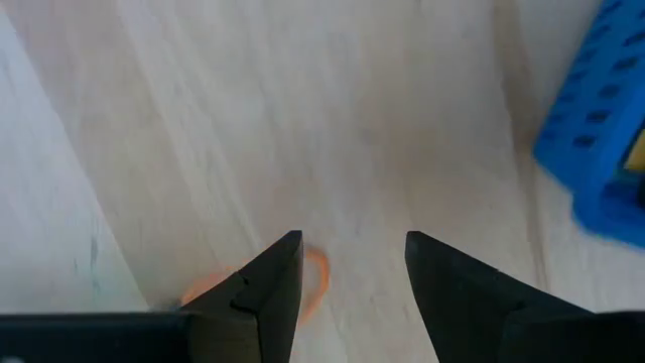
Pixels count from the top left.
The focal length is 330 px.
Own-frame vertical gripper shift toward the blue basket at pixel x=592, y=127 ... up
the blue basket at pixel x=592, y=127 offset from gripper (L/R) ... 0.07 m to the right
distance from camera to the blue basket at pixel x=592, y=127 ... 0.09 m
